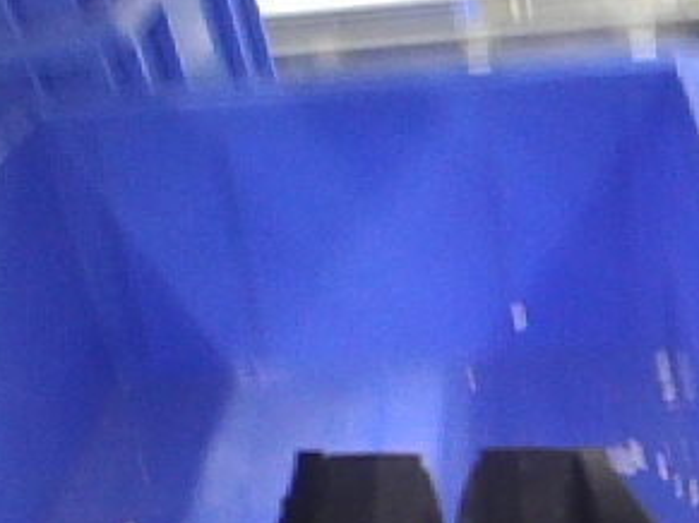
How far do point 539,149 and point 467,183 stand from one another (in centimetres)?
4.1

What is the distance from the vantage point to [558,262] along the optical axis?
2.028ft

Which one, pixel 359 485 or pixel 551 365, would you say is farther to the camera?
pixel 551 365

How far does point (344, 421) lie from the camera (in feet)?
2.033

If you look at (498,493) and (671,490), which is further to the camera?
(671,490)

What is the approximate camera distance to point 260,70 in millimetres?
882

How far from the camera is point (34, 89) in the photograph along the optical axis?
61.9 centimetres

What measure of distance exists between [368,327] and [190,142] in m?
0.137

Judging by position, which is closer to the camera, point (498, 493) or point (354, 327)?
point (498, 493)

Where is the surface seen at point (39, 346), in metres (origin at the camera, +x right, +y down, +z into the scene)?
(-0.148, 0.040, 0.591)

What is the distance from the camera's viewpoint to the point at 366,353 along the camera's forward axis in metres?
0.656

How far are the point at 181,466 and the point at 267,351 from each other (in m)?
0.085

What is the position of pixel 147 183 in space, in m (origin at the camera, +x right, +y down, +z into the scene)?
(-0.104, -0.041, 0.626)

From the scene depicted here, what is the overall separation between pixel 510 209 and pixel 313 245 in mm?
105

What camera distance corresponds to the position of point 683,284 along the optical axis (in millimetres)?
562

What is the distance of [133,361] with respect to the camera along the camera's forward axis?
67.3cm

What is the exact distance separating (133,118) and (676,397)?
0.308m

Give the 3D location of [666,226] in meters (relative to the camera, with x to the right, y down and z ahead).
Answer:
(0.156, -0.017, 0.576)

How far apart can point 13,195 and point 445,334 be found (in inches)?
9.10

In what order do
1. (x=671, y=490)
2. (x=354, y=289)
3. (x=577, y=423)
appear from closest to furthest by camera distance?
(x=671, y=490) → (x=577, y=423) → (x=354, y=289)

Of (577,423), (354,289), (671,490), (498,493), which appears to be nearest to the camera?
(498,493)

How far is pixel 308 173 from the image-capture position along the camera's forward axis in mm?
612

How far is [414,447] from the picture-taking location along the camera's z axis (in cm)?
59.5
